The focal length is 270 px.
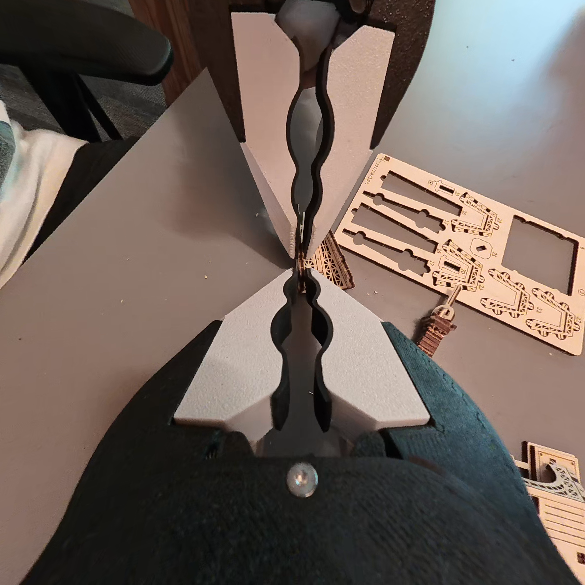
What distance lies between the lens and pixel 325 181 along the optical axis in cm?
13.0

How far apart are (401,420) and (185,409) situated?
0.053 m

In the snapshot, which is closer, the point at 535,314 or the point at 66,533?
the point at 66,533

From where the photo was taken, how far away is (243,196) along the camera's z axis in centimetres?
18.9

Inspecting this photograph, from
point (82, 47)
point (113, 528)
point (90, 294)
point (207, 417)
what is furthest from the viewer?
point (82, 47)

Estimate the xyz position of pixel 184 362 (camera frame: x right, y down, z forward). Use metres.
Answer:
(-0.032, 0.021, 0.080)

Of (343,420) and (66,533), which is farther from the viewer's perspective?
(343,420)

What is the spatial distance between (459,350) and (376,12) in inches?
6.54

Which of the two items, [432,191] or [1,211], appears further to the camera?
[1,211]

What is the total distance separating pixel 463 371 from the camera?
15.1cm

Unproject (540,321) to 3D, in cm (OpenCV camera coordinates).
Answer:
(15.5, 1.8, 16.0)

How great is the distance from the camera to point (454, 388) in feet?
0.229

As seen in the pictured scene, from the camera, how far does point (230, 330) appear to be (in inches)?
3.58

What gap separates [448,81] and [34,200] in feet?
1.274

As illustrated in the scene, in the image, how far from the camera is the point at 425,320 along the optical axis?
155 millimetres

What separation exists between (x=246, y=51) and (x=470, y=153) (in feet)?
0.641

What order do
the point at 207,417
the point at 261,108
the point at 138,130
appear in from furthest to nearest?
the point at 138,130 > the point at 261,108 > the point at 207,417

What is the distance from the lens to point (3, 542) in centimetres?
11.9

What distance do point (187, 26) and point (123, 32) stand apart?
463mm

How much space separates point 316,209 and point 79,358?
150 millimetres

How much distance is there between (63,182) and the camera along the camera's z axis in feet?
0.807

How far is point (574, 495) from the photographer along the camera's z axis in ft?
0.360

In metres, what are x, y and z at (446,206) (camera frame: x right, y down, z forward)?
(0.114, -0.063, 0.192)
